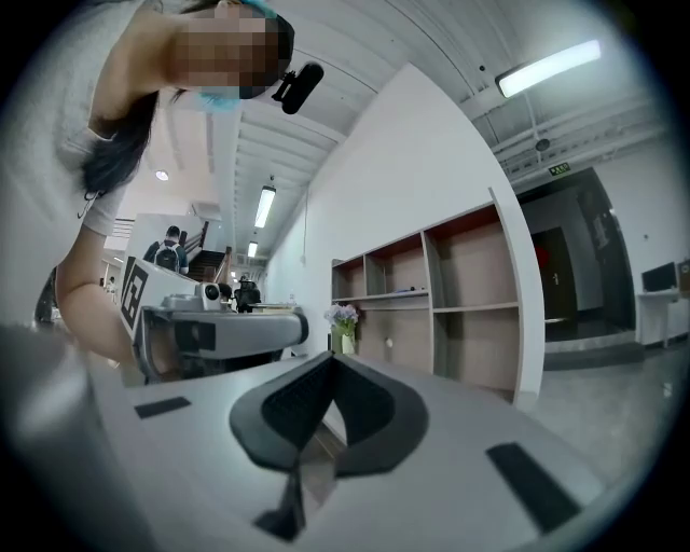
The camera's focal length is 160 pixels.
### Which is at a greater distance from the camera, the surface at 358,201 or the surface at 209,197?
The surface at 209,197.

### I'd like the distance from the camera to the surface at 478,341.
About 0.43 m.

### Check: the surface at 217,168 nearer than 1.2 m to camera? Return a boolean.
False

### Quick sanity check: the surface at 390,191 more than 1.8 m out from the camera? Return a boolean.
False

### So how far away from us is the surface at 304,298 in this picture?
About 1.88 m.

